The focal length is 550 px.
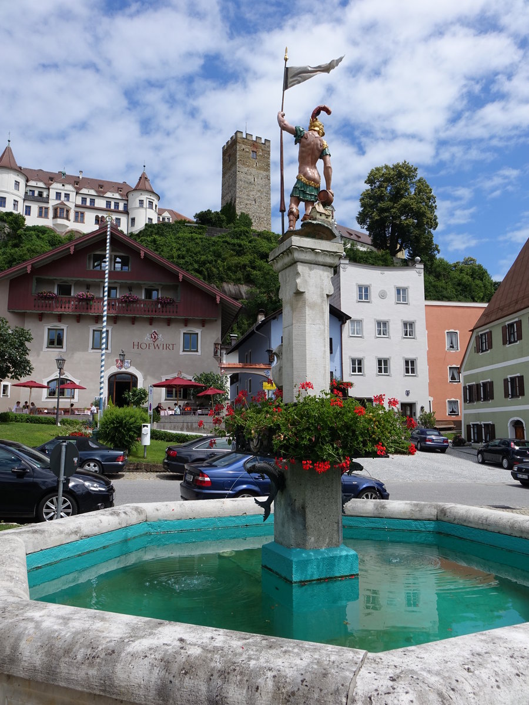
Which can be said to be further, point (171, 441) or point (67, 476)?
point (171, 441)

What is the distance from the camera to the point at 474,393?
39375 mm

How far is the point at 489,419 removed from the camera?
36906 millimetres

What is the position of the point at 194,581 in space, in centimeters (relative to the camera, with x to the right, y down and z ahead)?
(-72, 236, 568)

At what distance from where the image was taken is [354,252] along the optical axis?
6881cm

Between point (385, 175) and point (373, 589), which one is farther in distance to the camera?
point (385, 175)

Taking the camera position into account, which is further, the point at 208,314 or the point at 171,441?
the point at 208,314

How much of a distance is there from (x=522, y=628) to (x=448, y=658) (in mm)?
642

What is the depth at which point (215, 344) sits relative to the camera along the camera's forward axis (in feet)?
123

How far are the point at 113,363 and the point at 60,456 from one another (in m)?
30.0

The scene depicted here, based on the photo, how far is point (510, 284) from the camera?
36938 mm

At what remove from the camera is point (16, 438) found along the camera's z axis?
2280 cm

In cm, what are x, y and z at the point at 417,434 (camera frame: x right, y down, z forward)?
(939, 505, 3403)

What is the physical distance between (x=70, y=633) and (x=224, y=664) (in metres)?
0.86

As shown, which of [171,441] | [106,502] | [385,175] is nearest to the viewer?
[106,502]

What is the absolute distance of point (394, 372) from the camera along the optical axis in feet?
147

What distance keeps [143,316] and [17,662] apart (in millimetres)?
35070

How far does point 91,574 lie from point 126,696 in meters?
3.63

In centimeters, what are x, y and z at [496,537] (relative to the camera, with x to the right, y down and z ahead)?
(281, 224, 670)

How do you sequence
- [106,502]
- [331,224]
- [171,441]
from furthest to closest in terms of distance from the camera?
1. [171,441]
2. [106,502]
3. [331,224]

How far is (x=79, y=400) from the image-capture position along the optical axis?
35188 millimetres

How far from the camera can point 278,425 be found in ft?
18.0

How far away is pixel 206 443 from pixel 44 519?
8929 mm
